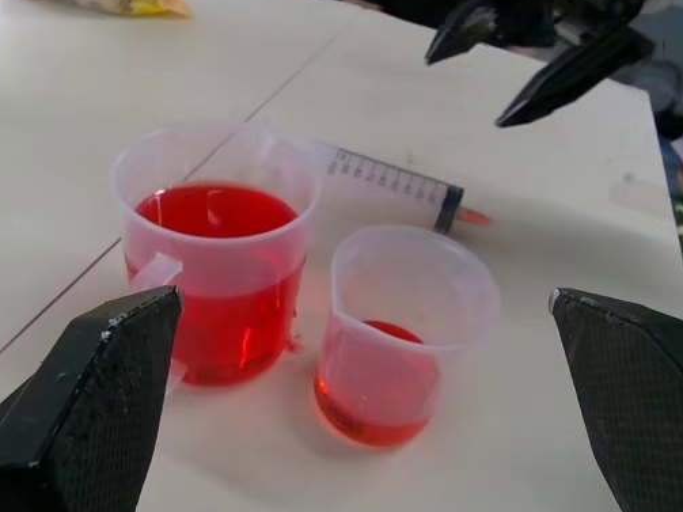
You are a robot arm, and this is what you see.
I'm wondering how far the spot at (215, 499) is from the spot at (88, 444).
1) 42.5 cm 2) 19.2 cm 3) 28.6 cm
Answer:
2)
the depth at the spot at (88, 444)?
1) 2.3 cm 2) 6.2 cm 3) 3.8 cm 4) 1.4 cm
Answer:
2)
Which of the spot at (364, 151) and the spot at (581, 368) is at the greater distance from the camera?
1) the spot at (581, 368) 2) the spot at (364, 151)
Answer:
2)
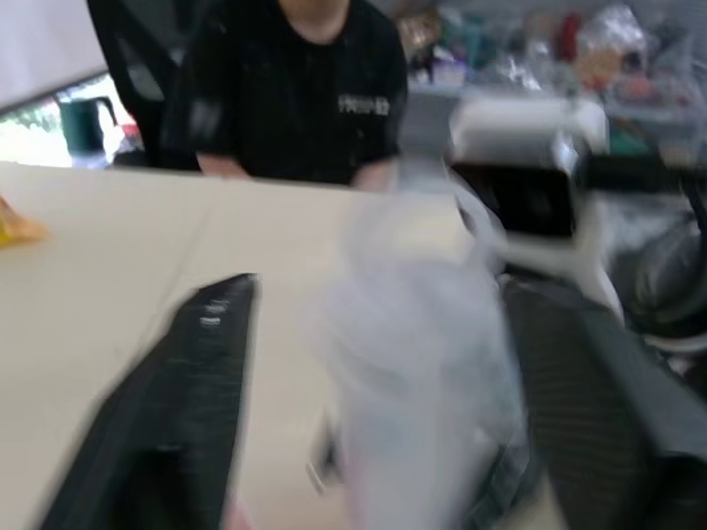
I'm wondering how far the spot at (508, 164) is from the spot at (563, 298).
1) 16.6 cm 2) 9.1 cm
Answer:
2)
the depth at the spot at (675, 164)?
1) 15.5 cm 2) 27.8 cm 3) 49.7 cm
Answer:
1)
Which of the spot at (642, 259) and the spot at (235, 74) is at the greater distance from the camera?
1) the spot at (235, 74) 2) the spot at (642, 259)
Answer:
1)
